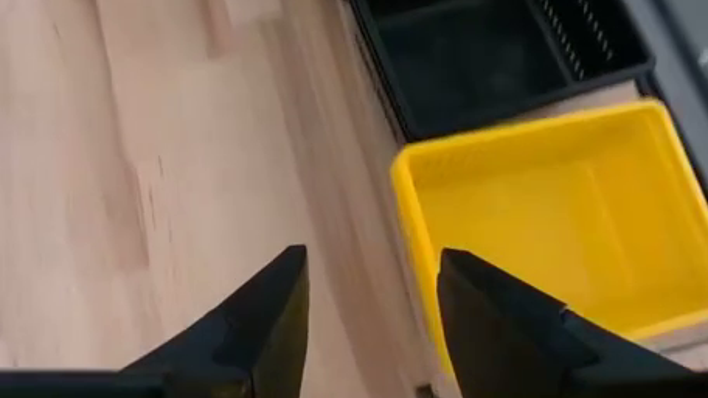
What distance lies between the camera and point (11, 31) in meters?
0.340

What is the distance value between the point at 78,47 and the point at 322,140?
0.187m

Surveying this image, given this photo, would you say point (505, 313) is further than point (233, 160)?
No

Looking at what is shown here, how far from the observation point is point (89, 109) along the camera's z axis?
338 millimetres

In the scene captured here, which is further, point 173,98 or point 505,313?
point 173,98

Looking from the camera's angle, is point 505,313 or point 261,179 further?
point 261,179

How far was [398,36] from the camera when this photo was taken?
0.363 meters

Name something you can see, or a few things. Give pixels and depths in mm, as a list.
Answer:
- yellow baskets [561,230]: 335 mm

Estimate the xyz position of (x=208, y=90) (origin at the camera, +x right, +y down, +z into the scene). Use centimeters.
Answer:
(-10.5, -7.8, 35.5)

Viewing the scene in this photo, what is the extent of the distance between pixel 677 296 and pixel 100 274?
0.347 meters

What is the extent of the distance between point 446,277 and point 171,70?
314mm

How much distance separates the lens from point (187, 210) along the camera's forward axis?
0.335 metres

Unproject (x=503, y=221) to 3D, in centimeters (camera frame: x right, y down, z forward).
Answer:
(9.6, 1.4, 33.0)

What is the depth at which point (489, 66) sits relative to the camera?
37.0 cm

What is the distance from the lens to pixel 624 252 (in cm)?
33.1

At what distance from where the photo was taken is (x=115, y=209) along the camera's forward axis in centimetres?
32.6

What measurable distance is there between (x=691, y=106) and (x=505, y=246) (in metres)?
1.163

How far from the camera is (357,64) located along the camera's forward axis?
381 mm
